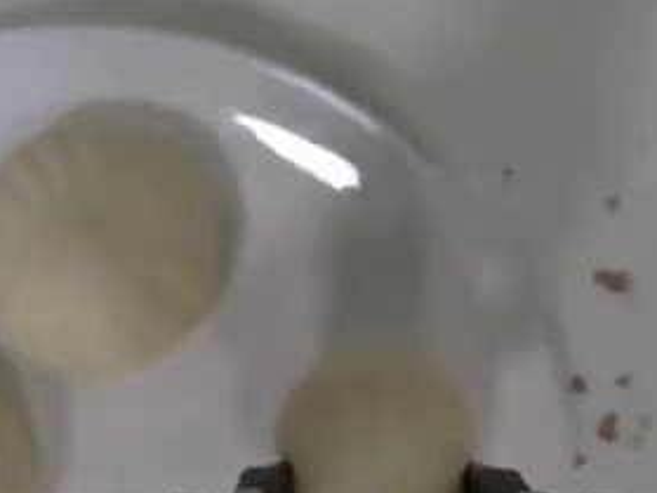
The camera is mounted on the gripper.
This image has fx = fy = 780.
- How far away does the point at (151,319) sit from the point where this was shot?
- Approximately 24.0cm
- camera to the point at (224,465) distance pls
- Approximately 27.2cm
- How far from the camera would you say the point at (215,237) is?
- Approximately 25.5cm
- Judging from the image, how far is the point at (215,237) from the point at (151,319)?
- Approximately 3.4cm
